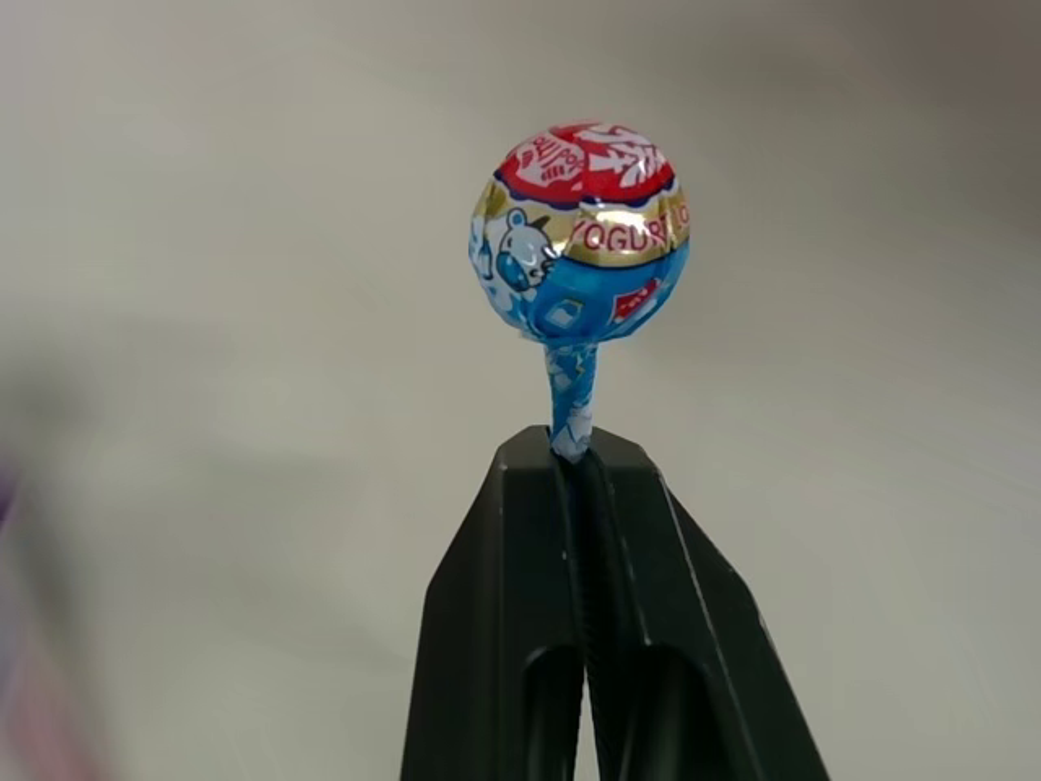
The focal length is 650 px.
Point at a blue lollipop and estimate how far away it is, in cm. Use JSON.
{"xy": [581, 223], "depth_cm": 7.2}
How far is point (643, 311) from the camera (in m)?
0.078
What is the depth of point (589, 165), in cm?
7.4
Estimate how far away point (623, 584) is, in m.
0.064
